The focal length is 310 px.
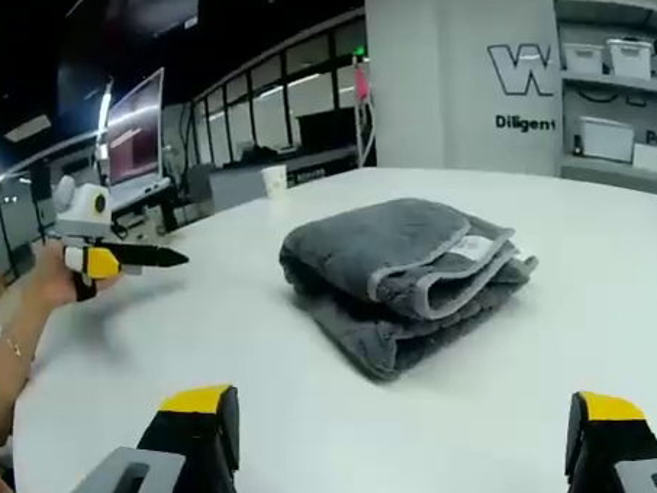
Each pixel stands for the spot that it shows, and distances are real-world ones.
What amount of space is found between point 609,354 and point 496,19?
275.5 cm

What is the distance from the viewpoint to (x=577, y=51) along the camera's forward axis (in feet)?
3.713

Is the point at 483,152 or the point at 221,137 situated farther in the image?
the point at 221,137

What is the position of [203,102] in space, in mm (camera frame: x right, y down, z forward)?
(-2844, -3054, 5735)

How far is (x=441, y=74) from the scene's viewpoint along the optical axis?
2.132 meters

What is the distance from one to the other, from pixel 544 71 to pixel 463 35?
2.491 feet

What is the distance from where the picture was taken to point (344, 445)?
0.488 feet

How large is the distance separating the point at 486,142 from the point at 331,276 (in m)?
2.526

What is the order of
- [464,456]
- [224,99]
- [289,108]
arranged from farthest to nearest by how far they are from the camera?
[224,99] → [289,108] → [464,456]

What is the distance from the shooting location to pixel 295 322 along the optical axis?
0.279m

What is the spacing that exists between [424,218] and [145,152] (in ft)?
1.917

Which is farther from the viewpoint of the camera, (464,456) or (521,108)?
(521,108)

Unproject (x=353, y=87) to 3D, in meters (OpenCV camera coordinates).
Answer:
(0.222, -1.943, 3.394)

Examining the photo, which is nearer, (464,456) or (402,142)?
(464,456)

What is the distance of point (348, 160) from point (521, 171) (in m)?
1.533

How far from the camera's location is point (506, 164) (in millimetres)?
2156

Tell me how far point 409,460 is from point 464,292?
12.2cm

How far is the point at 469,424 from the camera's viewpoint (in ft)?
0.463

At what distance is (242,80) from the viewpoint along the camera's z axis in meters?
4.710

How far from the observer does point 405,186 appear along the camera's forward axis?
75.4 centimetres

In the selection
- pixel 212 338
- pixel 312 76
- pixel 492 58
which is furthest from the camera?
pixel 312 76

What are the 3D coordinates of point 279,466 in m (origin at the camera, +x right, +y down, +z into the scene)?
(-0.035, 0.123, 0.141)

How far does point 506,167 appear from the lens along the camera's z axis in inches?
85.23
